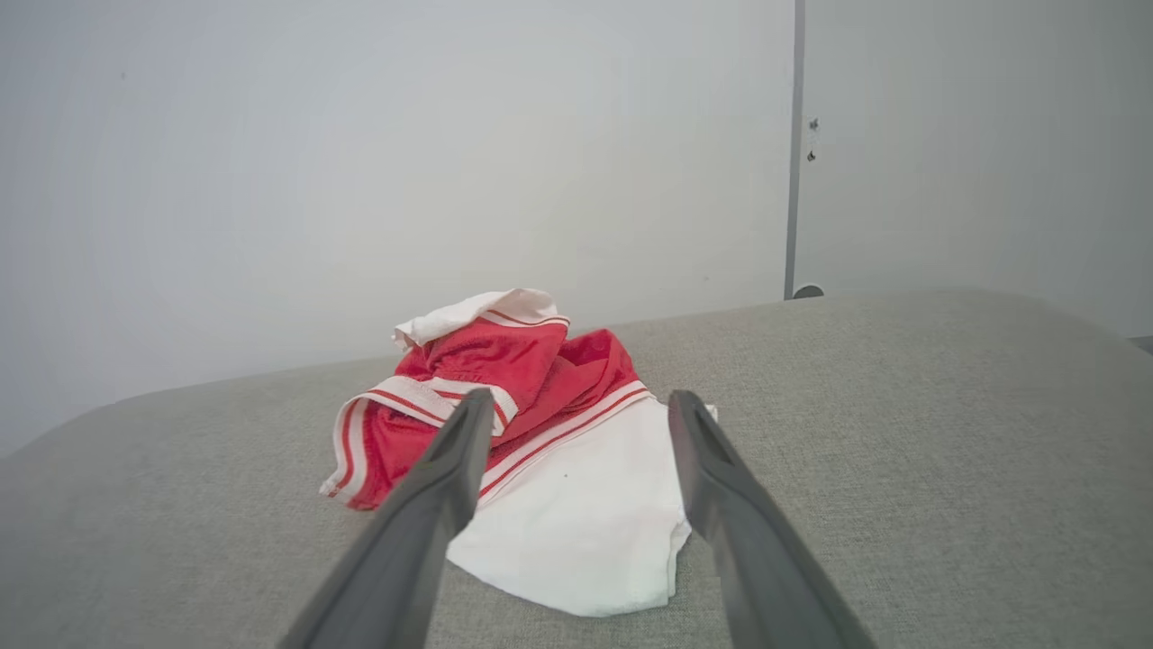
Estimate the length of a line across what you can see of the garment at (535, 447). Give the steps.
True span: about 17.1 cm
Endpoints: (469, 570), (599, 331)
Span in the image = sqrt((599 - 469)^2 + (570 - 331)^2) = 272 px
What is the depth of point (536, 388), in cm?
24.9
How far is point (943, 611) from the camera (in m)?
0.16
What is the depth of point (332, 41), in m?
0.46
